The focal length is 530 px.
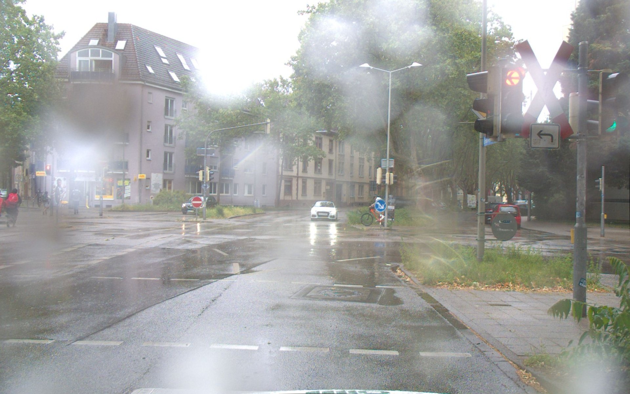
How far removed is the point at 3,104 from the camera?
111 feet

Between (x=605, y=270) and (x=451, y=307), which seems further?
(x=605, y=270)

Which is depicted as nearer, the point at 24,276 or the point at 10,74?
the point at 24,276

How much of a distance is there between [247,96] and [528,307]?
49.8 metres

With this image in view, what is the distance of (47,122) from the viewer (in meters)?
38.8

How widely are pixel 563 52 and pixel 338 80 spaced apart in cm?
2753

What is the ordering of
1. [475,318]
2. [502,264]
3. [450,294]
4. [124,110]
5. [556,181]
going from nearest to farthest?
[475,318] → [450,294] → [502,264] → [556,181] → [124,110]

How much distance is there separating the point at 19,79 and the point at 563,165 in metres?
42.1

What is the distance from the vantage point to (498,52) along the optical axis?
7098 millimetres

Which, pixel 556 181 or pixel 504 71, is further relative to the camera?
pixel 556 181

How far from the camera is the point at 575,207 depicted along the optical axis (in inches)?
1687

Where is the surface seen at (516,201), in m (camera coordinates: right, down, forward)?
(2.63, 0.10, 7.11)

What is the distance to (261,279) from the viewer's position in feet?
30.4

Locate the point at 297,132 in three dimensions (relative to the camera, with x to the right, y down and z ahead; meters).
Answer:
(-2.71, -7.00, 63.13)

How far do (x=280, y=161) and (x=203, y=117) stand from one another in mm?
22218

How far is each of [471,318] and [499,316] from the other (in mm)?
475

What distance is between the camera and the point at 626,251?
6.73 meters

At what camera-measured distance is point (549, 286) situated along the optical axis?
922 cm

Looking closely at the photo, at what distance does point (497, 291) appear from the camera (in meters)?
8.70

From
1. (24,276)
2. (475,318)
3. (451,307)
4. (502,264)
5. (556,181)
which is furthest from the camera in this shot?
(556,181)

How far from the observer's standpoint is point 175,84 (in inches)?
2228

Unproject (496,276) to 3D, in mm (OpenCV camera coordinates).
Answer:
(3179, 1419, 9526)

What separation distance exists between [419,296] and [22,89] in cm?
3863
